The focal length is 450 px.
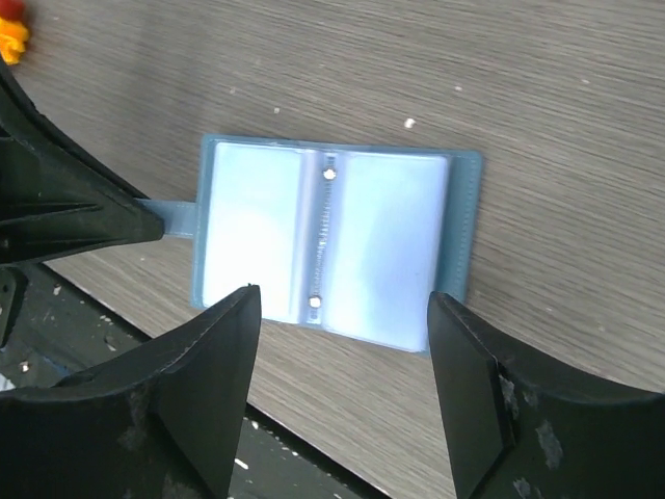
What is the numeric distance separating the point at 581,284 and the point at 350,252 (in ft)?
0.361

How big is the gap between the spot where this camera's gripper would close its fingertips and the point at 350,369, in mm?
113

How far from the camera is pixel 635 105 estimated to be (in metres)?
0.188

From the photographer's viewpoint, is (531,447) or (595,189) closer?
(531,447)

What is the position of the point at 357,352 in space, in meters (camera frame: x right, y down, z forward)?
(0.014, 0.057, 0.249)

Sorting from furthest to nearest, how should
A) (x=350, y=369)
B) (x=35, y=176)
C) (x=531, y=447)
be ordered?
(x=350, y=369), (x=35, y=176), (x=531, y=447)

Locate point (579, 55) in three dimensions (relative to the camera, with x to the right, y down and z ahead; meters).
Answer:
(0.111, -0.087, 0.197)

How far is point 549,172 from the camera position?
0.204 m

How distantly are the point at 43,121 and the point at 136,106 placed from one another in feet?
0.318

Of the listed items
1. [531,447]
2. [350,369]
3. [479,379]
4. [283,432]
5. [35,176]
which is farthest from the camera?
[283,432]

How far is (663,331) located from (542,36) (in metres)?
0.142

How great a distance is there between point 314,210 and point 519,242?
0.105 meters

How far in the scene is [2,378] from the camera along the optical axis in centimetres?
38.2

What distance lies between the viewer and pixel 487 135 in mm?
215

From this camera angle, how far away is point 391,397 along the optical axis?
0.793 ft

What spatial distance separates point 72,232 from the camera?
0.766 ft

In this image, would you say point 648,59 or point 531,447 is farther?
point 648,59

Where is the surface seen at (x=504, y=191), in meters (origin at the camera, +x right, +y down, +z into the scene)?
(0.083, -0.028, 0.213)

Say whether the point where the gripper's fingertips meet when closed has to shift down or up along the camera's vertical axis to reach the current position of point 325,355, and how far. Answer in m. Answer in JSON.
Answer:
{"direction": "down", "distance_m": 0.043}

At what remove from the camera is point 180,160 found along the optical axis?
0.295 m

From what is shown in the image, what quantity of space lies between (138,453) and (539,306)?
18.9 centimetres

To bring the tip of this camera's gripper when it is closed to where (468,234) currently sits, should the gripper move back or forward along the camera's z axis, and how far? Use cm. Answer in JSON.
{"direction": "forward", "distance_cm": 7.0}

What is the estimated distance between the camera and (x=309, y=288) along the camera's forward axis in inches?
9.66

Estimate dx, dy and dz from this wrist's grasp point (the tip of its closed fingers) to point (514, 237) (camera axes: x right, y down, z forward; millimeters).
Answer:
(85, -23, 62)

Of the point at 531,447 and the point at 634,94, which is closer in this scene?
the point at 531,447

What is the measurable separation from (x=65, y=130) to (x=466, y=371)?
35.1 cm

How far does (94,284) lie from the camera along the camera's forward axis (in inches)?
13.21
